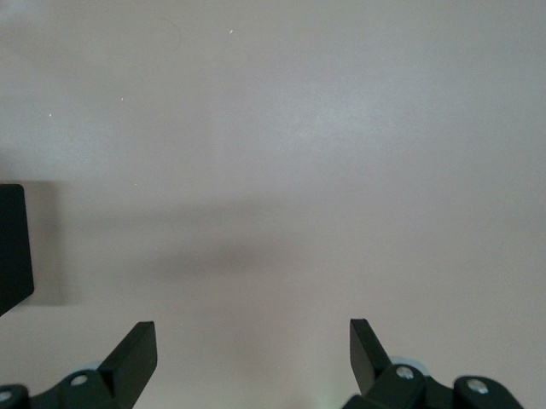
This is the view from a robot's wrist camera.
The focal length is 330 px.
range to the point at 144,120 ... 59.9 cm
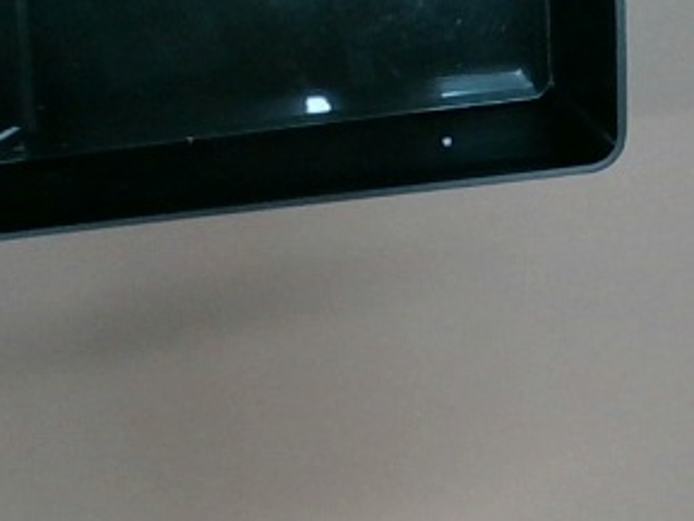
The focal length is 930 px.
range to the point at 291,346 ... 51.4 cm
